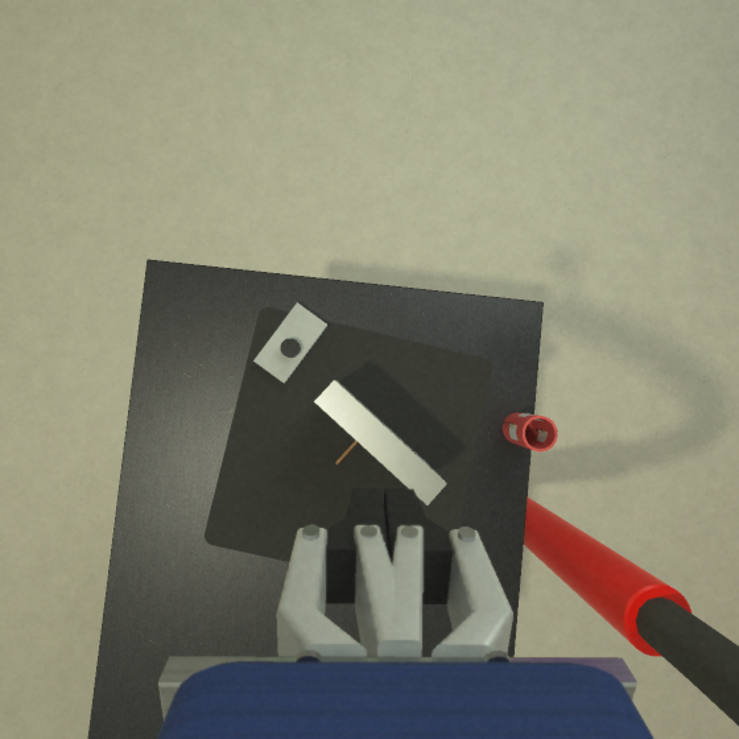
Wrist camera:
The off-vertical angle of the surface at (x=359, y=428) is 90°.
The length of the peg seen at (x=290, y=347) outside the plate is 1.0 centimetres.
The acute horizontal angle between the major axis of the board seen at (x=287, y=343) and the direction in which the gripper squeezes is 55°.
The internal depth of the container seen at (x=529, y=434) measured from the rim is 6.5 centimetres.
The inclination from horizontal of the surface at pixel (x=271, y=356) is 0°.
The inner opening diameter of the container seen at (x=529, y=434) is 3.5 centimetres.
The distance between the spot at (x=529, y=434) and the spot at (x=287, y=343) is 33.5 centimetres.
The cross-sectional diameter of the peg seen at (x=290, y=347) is 2.4 centimetres.
